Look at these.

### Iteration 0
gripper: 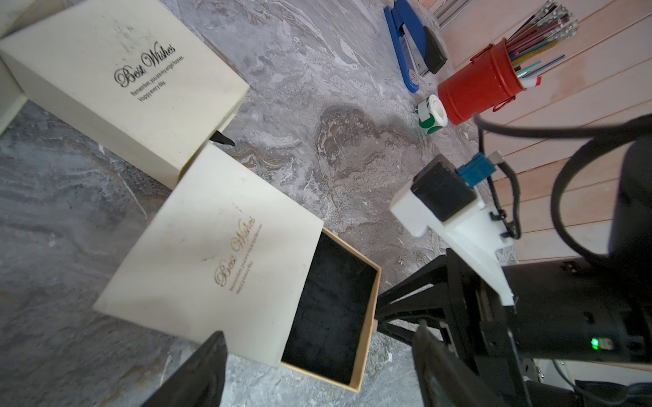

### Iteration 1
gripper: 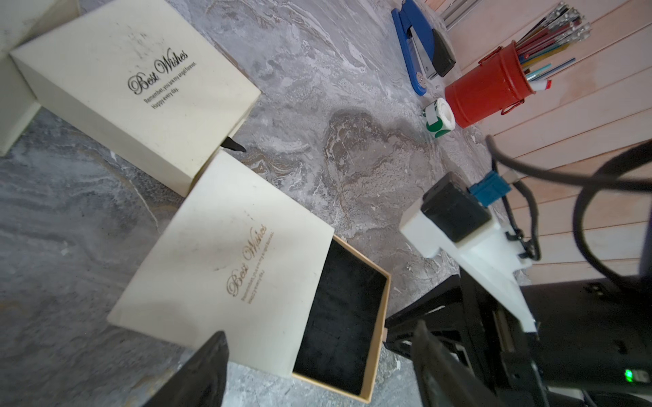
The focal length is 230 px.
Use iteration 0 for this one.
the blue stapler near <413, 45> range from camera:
14.7in
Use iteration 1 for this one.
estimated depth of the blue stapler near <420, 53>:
14.6in
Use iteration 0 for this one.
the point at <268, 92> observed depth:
8.3in
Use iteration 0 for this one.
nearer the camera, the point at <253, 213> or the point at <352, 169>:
The point at <253, 213>
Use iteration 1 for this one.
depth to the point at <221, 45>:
7.4in
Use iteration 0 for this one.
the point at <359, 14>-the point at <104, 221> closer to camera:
The point at <104, 221>
